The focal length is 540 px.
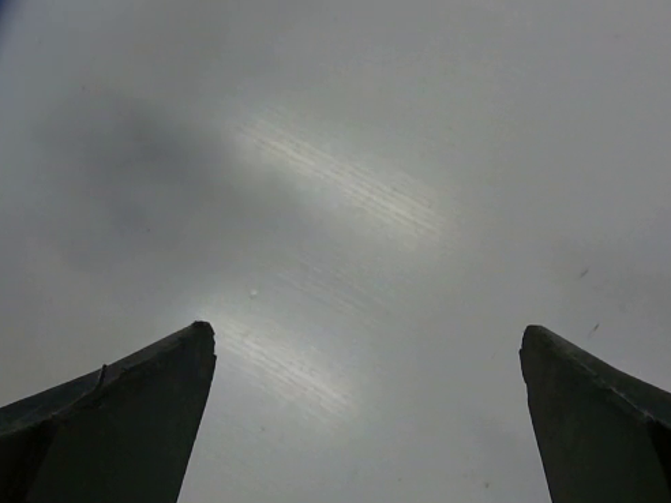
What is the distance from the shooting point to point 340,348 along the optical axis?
38.2 centimetres

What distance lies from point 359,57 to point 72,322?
1.041ft

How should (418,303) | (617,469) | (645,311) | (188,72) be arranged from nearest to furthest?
(617,469) → (645,311) → (418,303) → (188,72)

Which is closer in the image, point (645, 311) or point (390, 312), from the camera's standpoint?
point (645, 311)

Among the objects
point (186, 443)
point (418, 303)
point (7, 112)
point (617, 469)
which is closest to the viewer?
point (617, 469)

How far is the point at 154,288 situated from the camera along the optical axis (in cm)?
44.0

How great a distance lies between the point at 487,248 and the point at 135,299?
28.0cm

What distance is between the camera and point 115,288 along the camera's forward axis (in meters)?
0.453

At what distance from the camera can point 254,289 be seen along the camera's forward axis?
1.344ft

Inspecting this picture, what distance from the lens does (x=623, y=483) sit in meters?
0.080

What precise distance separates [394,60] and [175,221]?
211 mm

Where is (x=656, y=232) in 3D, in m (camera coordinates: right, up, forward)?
(0.201, 0.012, 0.319)

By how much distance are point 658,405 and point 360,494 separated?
31.8 centimetres

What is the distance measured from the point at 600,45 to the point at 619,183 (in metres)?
0.094

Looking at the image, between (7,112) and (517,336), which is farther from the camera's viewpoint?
(7,112)

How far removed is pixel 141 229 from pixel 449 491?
1.018 feet

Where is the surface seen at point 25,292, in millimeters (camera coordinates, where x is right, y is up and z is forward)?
(-267, -36, 484)

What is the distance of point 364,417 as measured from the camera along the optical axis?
370 mm

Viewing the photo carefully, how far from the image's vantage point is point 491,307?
34.9 cm

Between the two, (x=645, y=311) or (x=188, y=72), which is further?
(x=188, y=72)

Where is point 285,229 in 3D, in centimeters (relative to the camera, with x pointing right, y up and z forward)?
(-3.6, 1.6, 40.7)

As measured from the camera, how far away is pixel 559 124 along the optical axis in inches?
13.66

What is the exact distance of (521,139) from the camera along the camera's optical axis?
35.4 centimetres
